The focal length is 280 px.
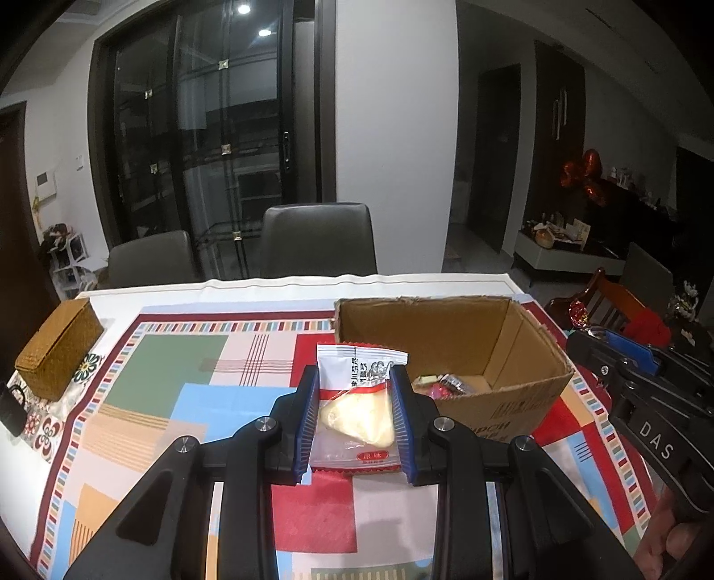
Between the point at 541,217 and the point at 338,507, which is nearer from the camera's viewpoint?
the point at 338,507

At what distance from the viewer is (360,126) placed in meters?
1.08

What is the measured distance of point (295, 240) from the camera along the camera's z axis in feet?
2.91

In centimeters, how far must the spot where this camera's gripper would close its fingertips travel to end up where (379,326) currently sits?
20.1

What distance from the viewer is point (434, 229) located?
1391mm

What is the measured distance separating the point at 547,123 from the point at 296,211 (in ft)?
7.71

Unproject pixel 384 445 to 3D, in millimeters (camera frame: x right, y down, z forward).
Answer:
(13, 60, 105)

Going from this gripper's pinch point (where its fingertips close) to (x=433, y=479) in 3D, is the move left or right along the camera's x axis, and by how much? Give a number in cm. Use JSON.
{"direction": "right", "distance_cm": 2.3}

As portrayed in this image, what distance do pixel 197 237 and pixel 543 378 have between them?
1760 millimetres

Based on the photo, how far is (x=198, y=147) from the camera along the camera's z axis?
3.765ft

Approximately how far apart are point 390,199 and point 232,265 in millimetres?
1030

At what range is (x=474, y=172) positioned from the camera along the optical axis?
9.801 ft

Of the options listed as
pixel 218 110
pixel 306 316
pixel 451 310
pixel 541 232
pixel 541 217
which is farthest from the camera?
pixel 541 217

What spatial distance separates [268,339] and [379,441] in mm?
411

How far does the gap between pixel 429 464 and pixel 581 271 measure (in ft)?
9.45

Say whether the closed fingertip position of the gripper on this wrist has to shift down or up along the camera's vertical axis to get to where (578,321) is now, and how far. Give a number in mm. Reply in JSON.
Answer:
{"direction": "up", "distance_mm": 22}

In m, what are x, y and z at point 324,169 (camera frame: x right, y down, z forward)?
(-0.142, -0.642, 1.201)

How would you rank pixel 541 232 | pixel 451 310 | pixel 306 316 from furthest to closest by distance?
pixel 541 232 → pixel 306 316 → pixel 451 310

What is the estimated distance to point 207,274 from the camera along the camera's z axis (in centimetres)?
161.5

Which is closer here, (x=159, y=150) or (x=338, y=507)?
(x=338, y=507)

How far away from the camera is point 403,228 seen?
138.0 cm

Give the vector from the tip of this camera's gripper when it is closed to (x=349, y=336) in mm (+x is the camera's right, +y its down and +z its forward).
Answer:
(-5, 5, 204)

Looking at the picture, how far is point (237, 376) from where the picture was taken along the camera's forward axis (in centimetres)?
40.1

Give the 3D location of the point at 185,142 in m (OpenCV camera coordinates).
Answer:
(-0.933, -0.891, 1.120)

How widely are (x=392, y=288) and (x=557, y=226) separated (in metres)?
2.24

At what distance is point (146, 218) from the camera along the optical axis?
137.0cm

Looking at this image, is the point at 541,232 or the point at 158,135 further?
the point at 541,232
